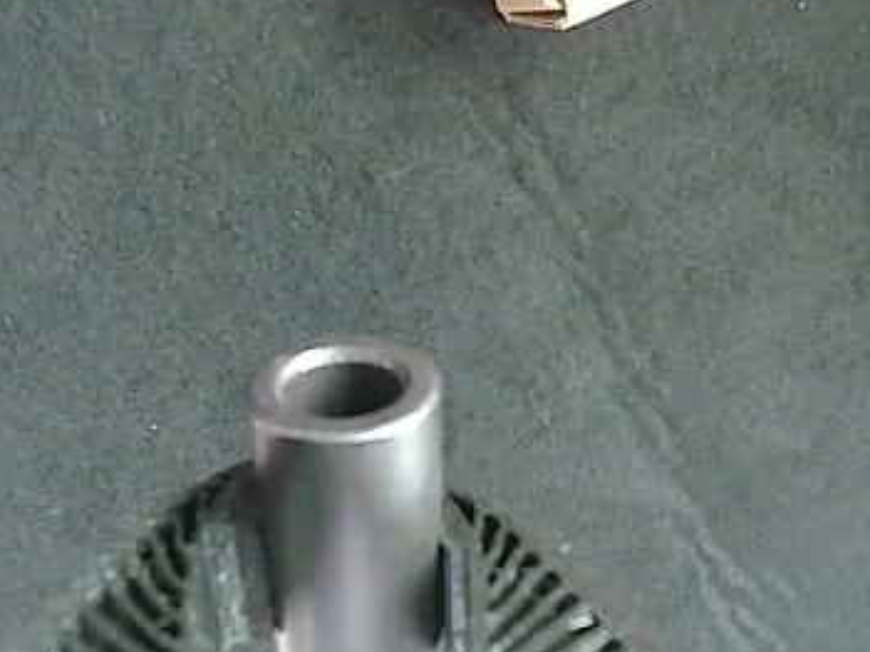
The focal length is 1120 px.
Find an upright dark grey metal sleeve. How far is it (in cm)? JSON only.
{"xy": [348, 474], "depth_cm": 11.2}
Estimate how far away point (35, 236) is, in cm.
26.7
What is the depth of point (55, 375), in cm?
27.5
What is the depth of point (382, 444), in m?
0.112
